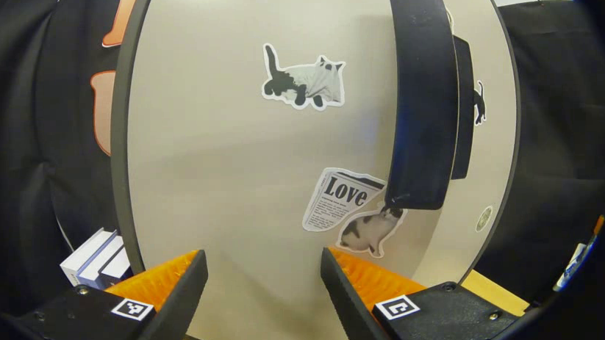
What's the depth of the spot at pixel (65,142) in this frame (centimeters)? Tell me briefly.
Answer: Estimated at 47.7 centimeters.
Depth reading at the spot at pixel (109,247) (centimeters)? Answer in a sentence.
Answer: That's 28.4 centimeters.
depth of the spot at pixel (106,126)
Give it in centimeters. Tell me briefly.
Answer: Looks like 52.4 centimeters.
